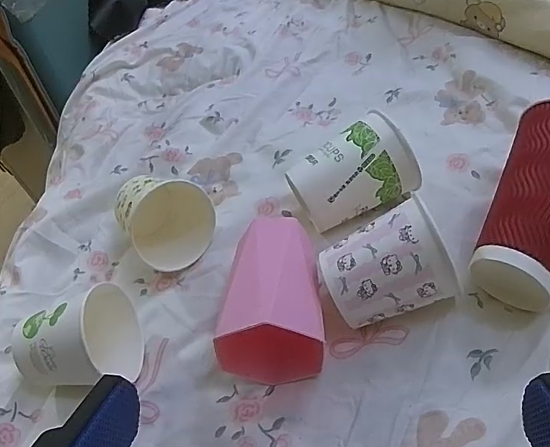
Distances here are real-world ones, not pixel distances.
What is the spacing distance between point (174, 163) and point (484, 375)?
0.333 metres

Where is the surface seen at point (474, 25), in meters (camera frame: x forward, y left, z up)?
(0.470, -0.222, 0.231)

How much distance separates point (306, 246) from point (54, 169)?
0.386 m

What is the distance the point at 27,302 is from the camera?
0.358m

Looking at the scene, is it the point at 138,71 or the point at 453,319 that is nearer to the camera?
the point at 453,319

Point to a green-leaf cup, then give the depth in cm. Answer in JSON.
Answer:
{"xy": [353, 180], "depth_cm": 31.8}

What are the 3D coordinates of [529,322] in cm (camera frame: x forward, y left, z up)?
(25.9, -15.8, -6.2)

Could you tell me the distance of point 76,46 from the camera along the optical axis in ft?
2.100

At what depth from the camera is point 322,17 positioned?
23.22 inches

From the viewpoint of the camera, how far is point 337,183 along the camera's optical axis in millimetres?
320

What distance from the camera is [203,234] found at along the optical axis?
1.205 feet

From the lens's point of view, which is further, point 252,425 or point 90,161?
point 90,161

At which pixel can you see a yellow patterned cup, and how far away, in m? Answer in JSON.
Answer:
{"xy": [167, 222], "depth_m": 0.349}

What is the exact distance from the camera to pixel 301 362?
26.3 centimetres

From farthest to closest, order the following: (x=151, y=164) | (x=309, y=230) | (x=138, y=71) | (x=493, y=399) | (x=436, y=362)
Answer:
(x=138, y=71) > (x=151, y=164) > (x=309, y=230) > (x=436, y=362) > (x=493, y=399)

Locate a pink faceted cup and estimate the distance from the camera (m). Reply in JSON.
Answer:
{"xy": [272, 302], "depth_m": 0.255}

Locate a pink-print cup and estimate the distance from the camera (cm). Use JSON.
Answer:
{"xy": [391, 276], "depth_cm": 25.6}

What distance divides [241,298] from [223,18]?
0.543 m

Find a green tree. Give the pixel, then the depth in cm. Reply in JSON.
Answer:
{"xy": [37, 321], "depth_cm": 29.0}

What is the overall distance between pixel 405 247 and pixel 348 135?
0.110 m

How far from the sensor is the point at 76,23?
639mm

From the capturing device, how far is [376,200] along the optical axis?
33.0cm
